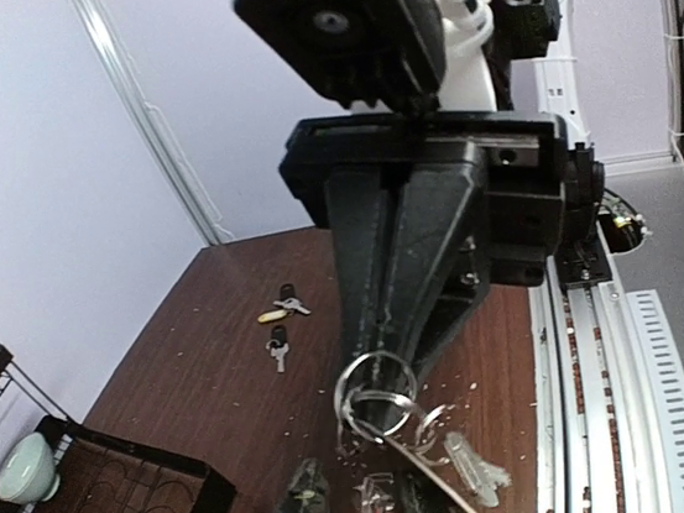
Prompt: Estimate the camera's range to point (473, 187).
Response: 11.0 cm.

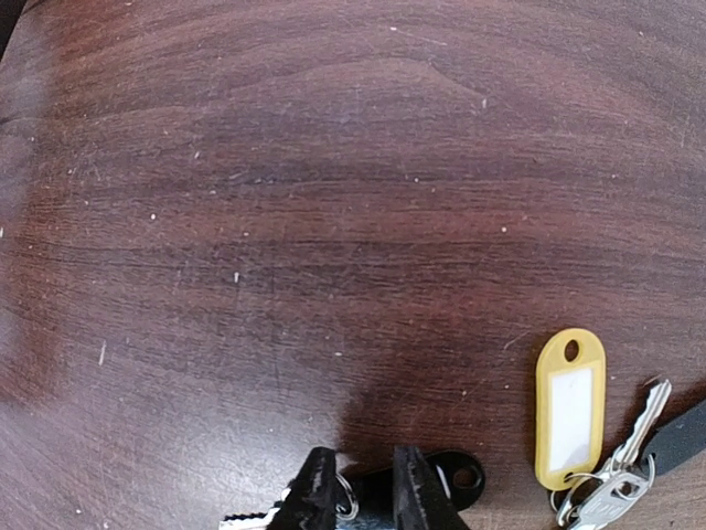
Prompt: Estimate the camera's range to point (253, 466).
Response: 10.6 cm.

